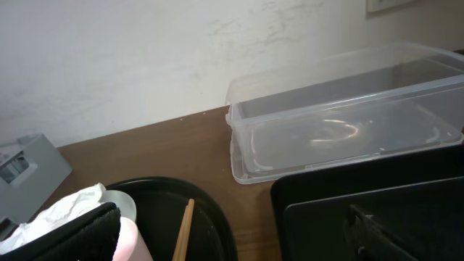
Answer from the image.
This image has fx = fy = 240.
The round black tray at pixel x=160, y=194: left or right of the hand? left
I need the approach-axis distance from the fingertips to the round black tray at pixel x=160, y=194. Answer in cm. Number only. 22.6
